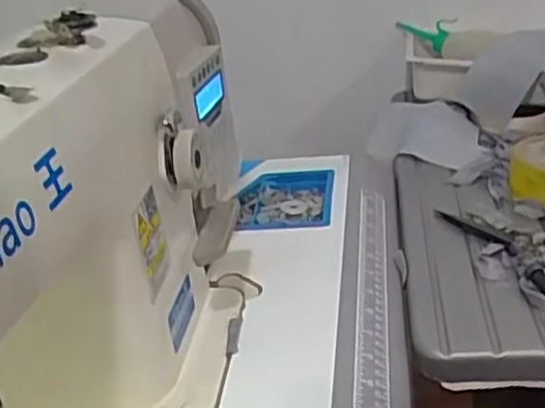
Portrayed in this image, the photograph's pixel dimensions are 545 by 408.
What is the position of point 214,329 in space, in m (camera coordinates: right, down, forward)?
(-0.043, 0.094, 0.548)

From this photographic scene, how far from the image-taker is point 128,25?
483 mm

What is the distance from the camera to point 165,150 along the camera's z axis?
481mm

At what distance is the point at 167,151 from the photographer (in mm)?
481

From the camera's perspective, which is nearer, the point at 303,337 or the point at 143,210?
the point at 143,210

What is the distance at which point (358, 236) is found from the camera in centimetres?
63.5

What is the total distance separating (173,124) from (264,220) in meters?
0.21

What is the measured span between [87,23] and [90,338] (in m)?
0.18

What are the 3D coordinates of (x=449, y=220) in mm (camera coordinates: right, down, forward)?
(163, 15, 670)

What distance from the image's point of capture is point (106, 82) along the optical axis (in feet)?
1.39

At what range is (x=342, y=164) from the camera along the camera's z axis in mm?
763

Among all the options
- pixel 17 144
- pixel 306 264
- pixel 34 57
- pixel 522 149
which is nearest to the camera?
pixel 17 144

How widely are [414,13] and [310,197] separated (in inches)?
13.66

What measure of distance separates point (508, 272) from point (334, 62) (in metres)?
0.53

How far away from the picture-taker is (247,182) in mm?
746

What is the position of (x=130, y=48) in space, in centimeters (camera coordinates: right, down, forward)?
(-9.2, -10.0, 47.5)

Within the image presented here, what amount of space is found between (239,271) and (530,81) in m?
0.44

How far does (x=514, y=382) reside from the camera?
0.51 meters

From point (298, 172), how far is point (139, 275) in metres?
0.34

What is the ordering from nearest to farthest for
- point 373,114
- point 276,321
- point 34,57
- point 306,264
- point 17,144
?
point 17,144
point 34,57
point 276,321
point 306,264
point 373,114

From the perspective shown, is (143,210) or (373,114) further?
(373,114)

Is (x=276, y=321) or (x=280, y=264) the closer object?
(x=276, y=321)

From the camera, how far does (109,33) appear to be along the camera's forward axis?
0.46 m
